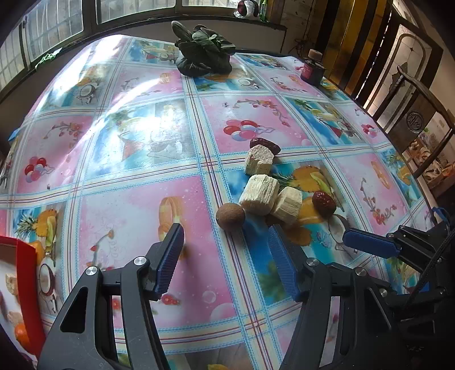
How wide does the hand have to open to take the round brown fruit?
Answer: ~2.2 cm
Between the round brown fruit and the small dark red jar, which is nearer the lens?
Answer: The round brown fruit
